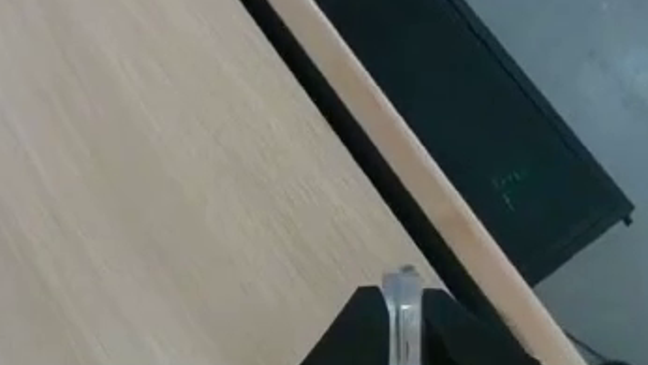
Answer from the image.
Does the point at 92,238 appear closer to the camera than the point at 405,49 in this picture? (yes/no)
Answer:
Yes
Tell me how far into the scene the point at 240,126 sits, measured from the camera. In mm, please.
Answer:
203 millimetres
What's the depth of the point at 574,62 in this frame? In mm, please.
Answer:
1176 millimetres
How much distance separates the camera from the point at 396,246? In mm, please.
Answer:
193 millimetres
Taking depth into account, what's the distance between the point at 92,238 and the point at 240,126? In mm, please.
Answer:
60 millimetres
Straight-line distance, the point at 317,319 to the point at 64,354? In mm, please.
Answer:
81 millimetres
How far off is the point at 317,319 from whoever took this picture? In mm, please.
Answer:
190 millimetres
